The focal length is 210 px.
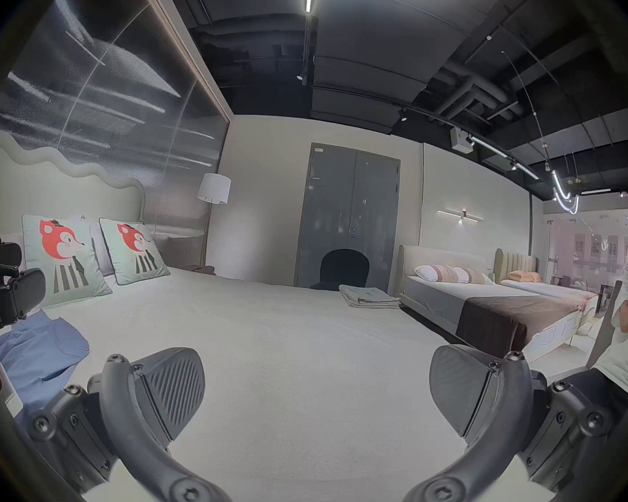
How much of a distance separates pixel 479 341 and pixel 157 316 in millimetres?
2017

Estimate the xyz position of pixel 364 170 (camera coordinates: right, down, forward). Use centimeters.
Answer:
(76.5, -122.9, 293.4)

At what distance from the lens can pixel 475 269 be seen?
279.5cm

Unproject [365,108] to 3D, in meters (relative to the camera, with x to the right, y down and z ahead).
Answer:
(0.706, -2.006, 2.389)

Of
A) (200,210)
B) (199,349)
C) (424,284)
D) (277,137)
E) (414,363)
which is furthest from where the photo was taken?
(277,137)

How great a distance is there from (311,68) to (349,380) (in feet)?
8.856

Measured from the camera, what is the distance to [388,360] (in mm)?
523

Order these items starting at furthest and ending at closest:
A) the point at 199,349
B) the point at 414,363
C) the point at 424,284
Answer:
the point at 424,284
the point at 414,363
the point at 199,349

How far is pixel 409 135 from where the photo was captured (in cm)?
297.6

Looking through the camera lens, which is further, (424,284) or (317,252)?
(317,252)

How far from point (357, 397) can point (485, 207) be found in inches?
171.29

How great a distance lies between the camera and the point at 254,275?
289.3cm

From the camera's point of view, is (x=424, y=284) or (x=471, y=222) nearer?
(x=424, y=284)

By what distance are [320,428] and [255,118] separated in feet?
11.971

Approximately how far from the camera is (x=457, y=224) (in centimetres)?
301.8

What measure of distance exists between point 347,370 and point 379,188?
115.69 inches

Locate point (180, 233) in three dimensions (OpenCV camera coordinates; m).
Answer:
(-1.568, -0.203, 2.092)

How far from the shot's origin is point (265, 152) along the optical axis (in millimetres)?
2838

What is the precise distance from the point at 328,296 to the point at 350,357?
0.684 m

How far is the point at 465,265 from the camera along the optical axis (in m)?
2.807

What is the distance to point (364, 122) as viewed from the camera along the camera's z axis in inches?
109.20

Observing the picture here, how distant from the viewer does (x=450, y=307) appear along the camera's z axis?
167.6 centimetres

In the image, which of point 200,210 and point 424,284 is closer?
point 424,284
